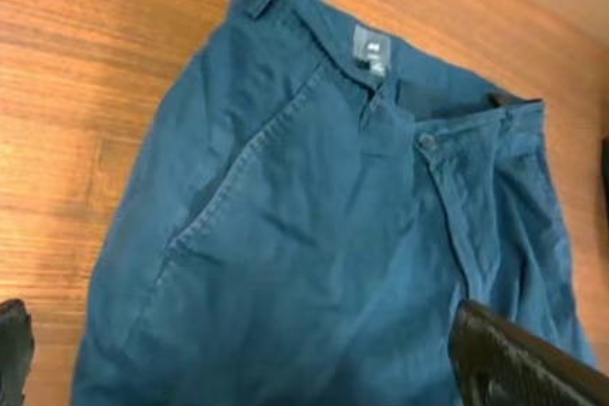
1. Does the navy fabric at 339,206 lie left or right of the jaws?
right
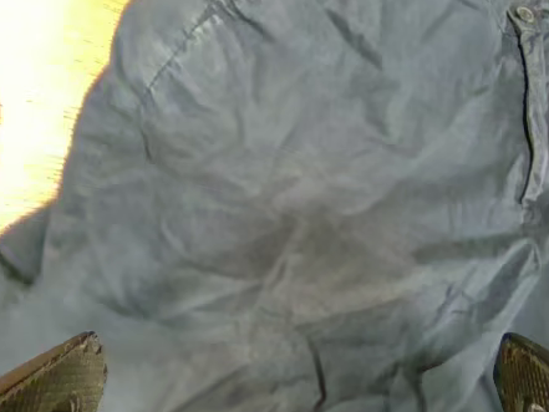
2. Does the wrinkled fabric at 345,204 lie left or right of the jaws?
right
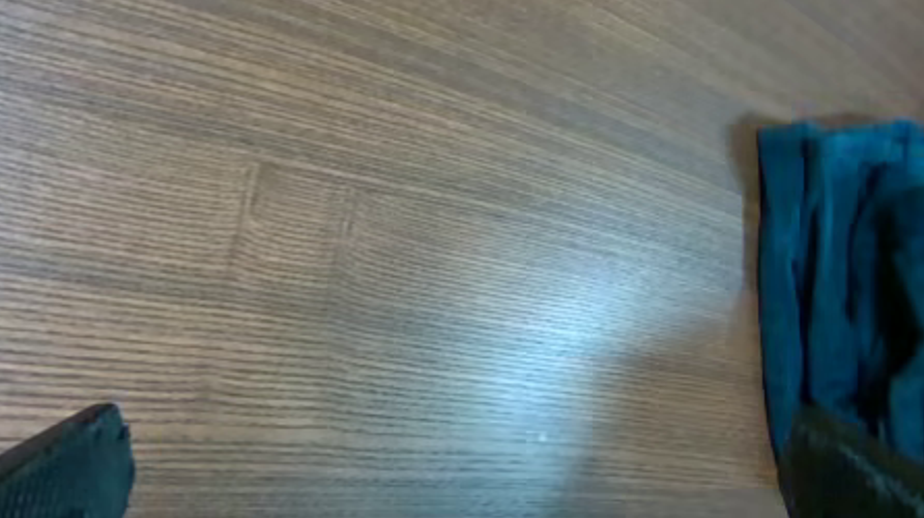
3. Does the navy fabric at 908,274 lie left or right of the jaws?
right
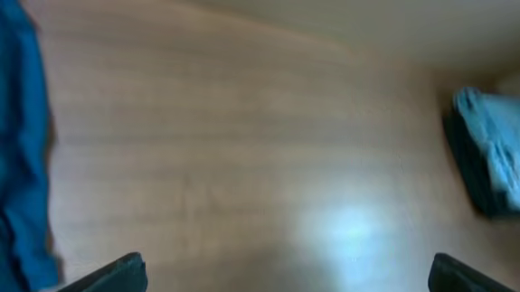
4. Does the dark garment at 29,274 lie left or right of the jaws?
left
